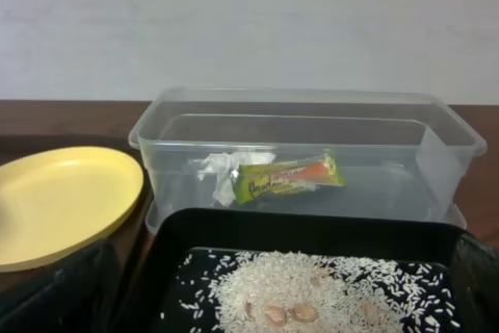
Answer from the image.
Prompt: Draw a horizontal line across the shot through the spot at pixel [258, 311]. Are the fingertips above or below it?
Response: Above.

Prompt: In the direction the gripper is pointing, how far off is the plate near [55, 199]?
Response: 23.6cm.

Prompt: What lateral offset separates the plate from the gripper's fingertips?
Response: Left 24.6cm.

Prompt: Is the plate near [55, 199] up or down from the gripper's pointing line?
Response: Down.

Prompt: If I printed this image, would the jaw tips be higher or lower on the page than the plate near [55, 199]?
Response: Lower.

